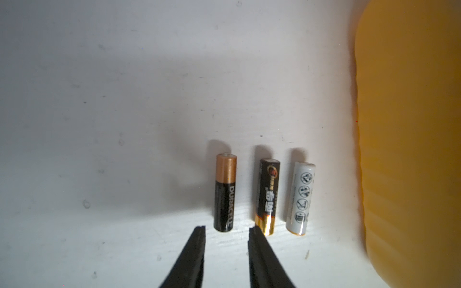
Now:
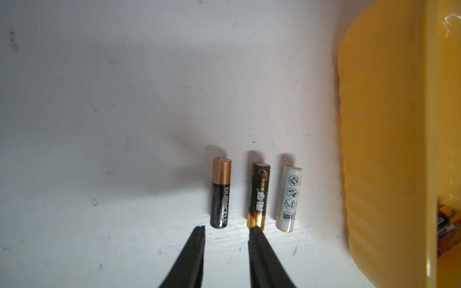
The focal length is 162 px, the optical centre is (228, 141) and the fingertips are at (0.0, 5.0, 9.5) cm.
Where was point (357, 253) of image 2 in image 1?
[375, 255]
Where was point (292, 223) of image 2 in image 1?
[305, 224]
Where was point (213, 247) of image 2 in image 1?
[218, 251]
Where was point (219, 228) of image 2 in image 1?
[224, 231]
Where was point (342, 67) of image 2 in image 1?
[360, 49]
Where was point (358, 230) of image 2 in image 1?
[376, 230]
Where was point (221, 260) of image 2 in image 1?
[227, 265]
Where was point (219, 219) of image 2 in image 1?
[224, 222]
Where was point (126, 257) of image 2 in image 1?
[122, 263]
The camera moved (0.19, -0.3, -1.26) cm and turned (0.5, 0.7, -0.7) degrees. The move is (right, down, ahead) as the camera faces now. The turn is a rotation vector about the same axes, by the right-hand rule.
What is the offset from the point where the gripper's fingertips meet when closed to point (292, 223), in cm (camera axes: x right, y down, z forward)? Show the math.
Same point in image 1: (305, 224)
Lens distortion: small
With the camera's turn undone = (305, 224) rotated by (-0.5, -0.7, 0.7) degrees = (302, 226)
Disparity in x = 302 − 292 = 10 px
Pixels from centre = 302 − 228 = 74 px
Depth = (focal length × move right − pixels from centre × move ahead) / disparity = (162 × 0.19 − 74 × (-1.26)) / 10 = (30.78 − (-93.24)) / 10 = 124.02 / 10 = 12.4 cm
Right of the camera ≈ 5.0 cm
Down from the camera ≈ 5.9 cm
From the fingertips = (right, down, depth) − fingertips = (5.0, 5.9, 12.4) − (0.0, 5.0, 9.5) = (5.0, 0.9, 2.9) cm
Is that point where the fingertips would close? no
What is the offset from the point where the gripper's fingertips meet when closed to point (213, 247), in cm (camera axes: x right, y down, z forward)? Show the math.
Same point in image 1: (218, 251)
Lens distortion: small
With the camera's turn undone = (218, 251) rotated by (-0.5, -0.7, 0.7) degrees = (215, 253)
Disparity in y = 253 − 247 = 6 px, too small to triangulate
Depth ≈ 13.5 cm
Right of the camera ≈ -1.2 cm
Down from the camera ≈ 8.3 cm
From the fingertips = (right, down, depth) − fingertips = (-1.2, 8.3, 13.5) − (0.0, 5.0, 9.5) = (-1.2, 3.3, 4.0) cm
Is that point where the fingertips would close? no
